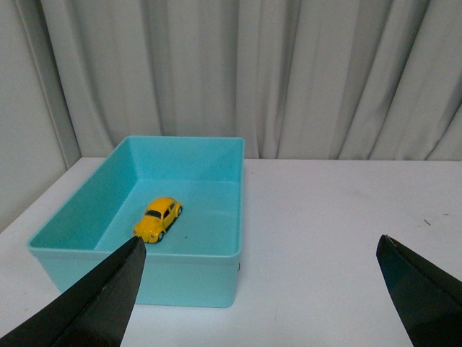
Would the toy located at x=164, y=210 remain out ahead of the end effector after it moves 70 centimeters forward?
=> no
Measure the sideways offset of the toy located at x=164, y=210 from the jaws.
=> 4.5 inches left
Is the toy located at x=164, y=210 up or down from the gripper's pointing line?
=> down
